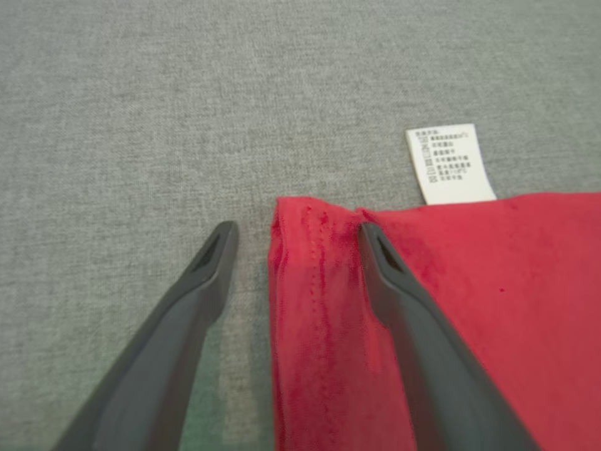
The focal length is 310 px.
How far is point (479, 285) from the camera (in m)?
0.096
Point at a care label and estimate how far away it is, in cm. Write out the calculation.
Position in the image: (451, 166)
Endpoints: (438, 125), (461, 202)
Size in the image = √((461 - 438)² + (202 - 125)²) = 80 px
Real size ≈ 3.0 cm
Distance = focal length × real size / size in the image = 310 × 3.0 / 80 = 11.6 cm
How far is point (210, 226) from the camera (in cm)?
9.8
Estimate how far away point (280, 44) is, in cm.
12.4
